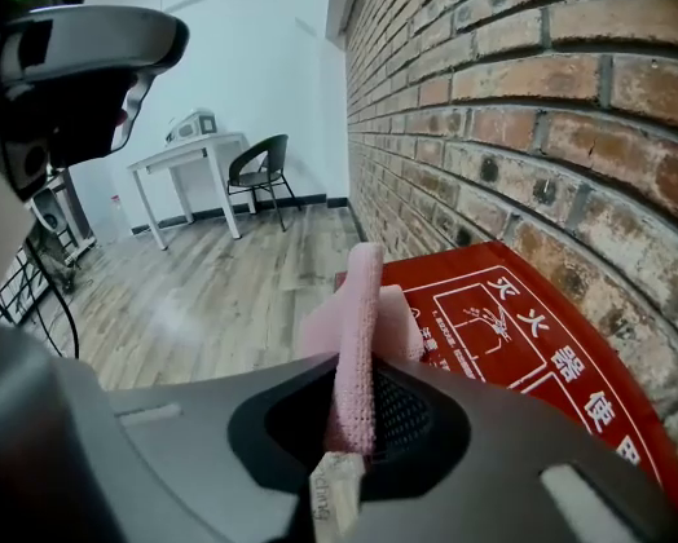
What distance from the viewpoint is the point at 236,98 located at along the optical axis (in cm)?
118.9

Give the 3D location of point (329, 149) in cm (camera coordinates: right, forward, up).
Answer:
(-9.5, 144.8, 101.0)

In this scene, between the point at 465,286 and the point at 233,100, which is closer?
the point at 465,286

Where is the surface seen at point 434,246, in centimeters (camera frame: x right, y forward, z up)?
(20.0, 37.9, 5.2)

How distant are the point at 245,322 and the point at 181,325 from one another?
350 mm

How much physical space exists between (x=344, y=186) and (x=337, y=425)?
178.6 centimetres

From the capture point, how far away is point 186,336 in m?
0.749

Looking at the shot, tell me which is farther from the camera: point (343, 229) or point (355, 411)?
point (343, 229)

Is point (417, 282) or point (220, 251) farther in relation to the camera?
point (220, 251)

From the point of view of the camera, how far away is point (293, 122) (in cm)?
136.4

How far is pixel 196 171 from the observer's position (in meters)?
1.531

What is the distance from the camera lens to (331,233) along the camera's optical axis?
1375 mm

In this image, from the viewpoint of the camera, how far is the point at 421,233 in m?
0.431

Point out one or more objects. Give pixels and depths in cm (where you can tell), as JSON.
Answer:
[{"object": "red-brick wall", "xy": [564, 91]}, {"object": "white table", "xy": [190, 148], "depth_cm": 95.9}, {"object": "white wall", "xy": [242, 52]}, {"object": "dark chair", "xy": [260, 168], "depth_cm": 156.4}]

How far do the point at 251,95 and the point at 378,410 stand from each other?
6.584 feet

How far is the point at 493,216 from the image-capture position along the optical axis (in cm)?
20.5

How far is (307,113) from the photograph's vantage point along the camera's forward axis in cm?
132.3

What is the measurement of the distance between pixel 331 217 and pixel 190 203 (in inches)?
59.84
